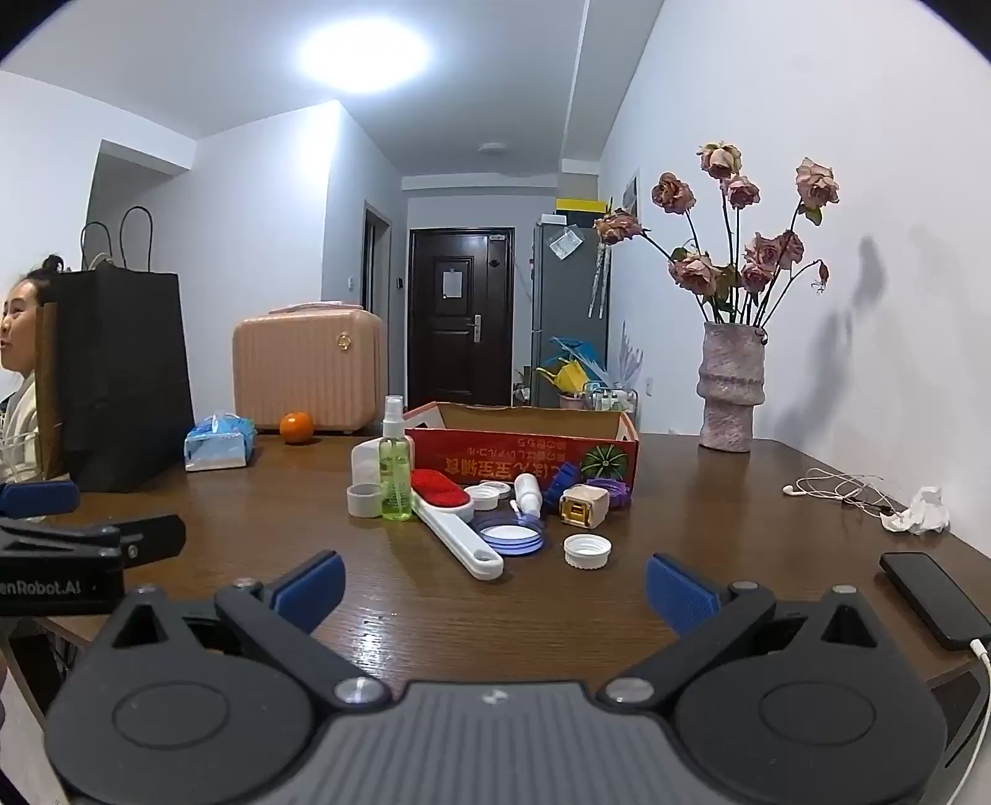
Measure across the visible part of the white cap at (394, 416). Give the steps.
True size ≈ 4.3 cm
Endpoints: (394, 395), (394, 438)
Size in pixels = 438 - 395 = 43 px
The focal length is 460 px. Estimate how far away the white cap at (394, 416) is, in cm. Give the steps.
Depth = focal length · true size / size in pixels = 460 · 4.3 / 43 = 46.0 cm
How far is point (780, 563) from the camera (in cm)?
37.0
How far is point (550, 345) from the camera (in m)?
3.297
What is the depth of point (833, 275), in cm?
67.2
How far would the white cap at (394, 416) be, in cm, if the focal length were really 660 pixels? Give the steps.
Depth = focal length · true size / size in pixels = 660 · 4.3 / 43 = 66.0 cm
